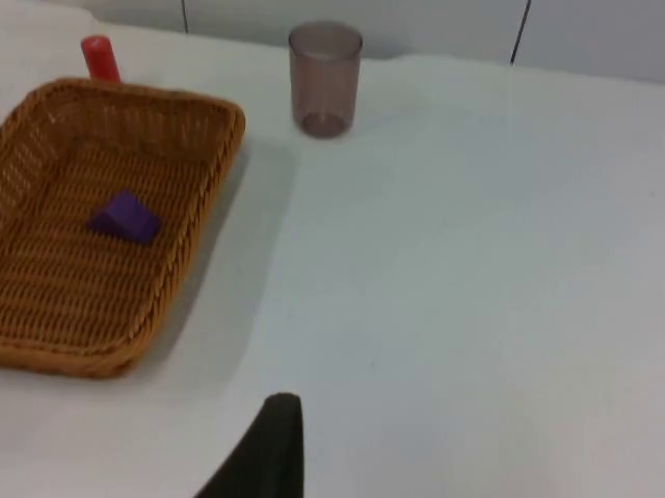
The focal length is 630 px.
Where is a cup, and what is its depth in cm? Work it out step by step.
Location: (324, 79)
Edges: (325, 21), (325, 138)
Size in pixels = 138 - 21 = 117 px
Real size ≈ 11.0 cm
Distance = focal length · real size / size in pixels = 630 · 11.0 / 117 = 59.2 cm
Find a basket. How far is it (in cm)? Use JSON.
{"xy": [68, 280], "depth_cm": 49.6}
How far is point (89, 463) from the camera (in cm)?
40.6
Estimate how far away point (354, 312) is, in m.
0.496
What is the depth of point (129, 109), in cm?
56.7
